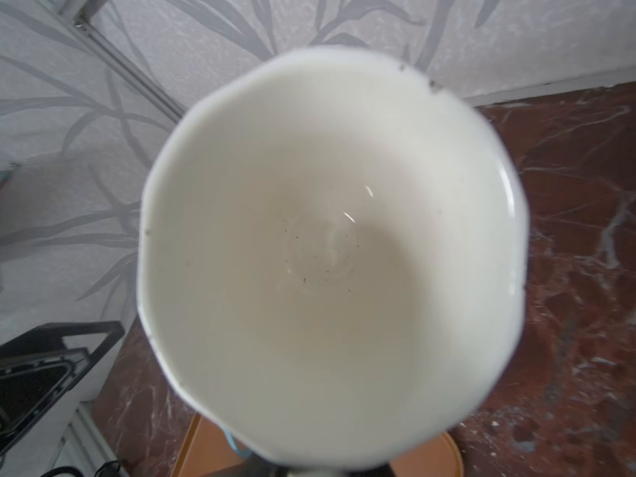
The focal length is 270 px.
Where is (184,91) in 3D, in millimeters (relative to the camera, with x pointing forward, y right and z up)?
(684, -343, 353)

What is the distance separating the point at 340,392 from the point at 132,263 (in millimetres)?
819

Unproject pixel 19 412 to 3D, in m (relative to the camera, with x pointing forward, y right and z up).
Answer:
(0.196, -0.225, -0.122)

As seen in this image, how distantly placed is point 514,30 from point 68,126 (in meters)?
0.85

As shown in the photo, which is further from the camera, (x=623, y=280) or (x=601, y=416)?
(x=623, y=280)

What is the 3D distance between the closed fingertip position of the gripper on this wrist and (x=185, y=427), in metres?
0.50

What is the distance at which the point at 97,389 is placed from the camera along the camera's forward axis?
2.159 ft

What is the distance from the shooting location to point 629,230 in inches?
11.02

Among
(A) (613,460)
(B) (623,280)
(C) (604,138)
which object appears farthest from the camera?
(C) (604,138)

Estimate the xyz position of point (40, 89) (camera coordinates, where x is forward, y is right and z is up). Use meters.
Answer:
(0.549, -0.576, 0.291)

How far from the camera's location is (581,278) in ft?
0.93

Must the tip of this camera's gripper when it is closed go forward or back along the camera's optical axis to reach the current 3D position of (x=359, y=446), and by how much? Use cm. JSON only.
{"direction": "back", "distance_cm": 3.1}

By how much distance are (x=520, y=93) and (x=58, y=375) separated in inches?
24.32

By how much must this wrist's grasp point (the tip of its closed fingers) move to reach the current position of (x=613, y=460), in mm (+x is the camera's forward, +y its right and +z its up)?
(134, 251, -124)

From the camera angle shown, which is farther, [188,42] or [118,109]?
[118,109]

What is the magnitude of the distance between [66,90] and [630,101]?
967mm

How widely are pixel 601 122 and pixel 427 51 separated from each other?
0.24m

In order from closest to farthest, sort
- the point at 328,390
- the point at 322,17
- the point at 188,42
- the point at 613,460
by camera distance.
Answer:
the point at 328,390, the point at 613,460, the point at 322,17, the point at 188,42

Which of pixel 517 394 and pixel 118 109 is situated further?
pixel 118 109

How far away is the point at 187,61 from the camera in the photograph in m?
0.59

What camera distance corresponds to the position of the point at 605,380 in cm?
24.8

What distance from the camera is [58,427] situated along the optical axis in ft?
2.05

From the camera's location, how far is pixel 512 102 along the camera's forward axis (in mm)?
396

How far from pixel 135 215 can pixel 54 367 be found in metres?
0.60

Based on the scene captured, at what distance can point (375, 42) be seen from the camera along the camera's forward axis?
43.3 centimetres

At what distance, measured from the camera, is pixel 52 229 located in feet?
1.92

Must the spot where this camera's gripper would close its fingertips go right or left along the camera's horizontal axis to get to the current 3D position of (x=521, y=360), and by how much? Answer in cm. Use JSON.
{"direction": "right", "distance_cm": 21.4}
